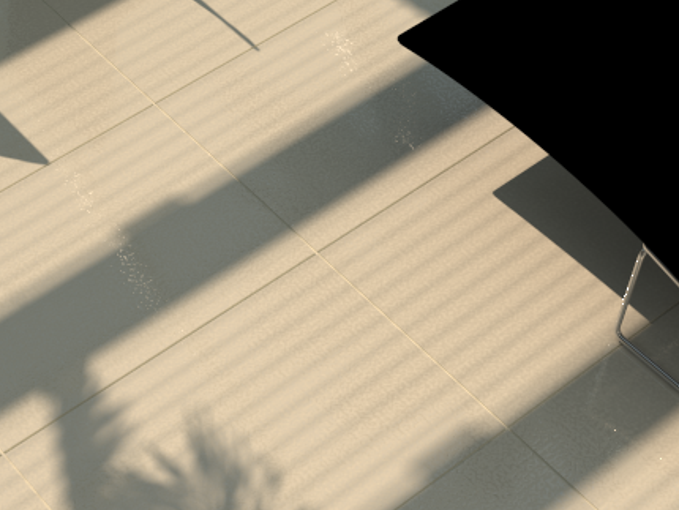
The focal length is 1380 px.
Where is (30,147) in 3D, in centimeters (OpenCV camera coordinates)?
(-99, -34, 447)

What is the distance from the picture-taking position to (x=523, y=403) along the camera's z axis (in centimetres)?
389

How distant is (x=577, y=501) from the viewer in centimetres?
368

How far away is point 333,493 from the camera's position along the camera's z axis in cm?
367

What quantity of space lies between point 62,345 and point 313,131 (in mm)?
1123

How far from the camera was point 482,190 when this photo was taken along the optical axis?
4408mm

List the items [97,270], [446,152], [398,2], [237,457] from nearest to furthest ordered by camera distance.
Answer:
[237,457]
[97,270]
[446,152]
[398,2]

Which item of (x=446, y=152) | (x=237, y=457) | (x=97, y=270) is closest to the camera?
(x=237, y=457)

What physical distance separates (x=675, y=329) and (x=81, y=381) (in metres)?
1.72

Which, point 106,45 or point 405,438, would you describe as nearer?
point 405,438

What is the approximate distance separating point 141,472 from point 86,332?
20.4 inches

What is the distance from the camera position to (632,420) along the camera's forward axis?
152 inches

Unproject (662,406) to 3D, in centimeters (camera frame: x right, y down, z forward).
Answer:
(90, 43, 389)

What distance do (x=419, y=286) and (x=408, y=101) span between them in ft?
2.52

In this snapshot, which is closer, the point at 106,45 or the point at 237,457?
the point at 237,457

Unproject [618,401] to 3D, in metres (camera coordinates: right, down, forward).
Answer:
(0.78, 0.41, 3.90)

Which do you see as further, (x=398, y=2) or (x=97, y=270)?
(x=398, y=2)

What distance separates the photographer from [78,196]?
14.2 feet

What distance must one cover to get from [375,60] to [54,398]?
1661 millimetres

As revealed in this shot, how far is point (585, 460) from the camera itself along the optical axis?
12.4 feet

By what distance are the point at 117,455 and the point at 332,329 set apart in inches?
29.2

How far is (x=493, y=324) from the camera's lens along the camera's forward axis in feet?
13.3

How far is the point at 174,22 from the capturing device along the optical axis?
4.87m
